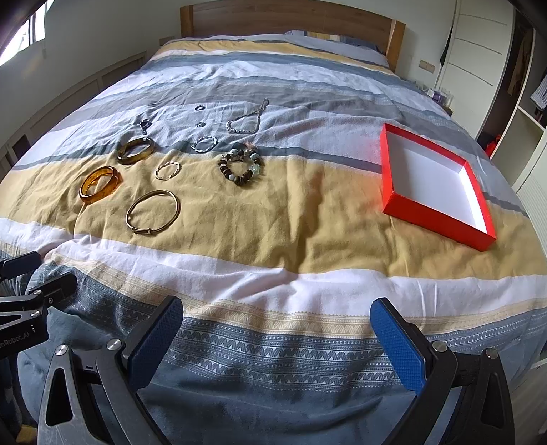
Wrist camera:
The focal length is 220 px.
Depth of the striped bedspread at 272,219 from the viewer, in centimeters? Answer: 23.1
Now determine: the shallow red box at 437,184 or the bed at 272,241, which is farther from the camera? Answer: shallow red box
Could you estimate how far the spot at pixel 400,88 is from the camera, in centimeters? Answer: 77.2
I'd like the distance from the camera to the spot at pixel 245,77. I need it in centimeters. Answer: 59.9
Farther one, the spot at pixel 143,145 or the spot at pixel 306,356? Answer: spot at pixel 143,145
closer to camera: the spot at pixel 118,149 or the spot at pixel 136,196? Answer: spot at pixel 136,196
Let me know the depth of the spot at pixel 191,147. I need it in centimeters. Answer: 32.3
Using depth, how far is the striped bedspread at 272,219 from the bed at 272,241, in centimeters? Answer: 2.5
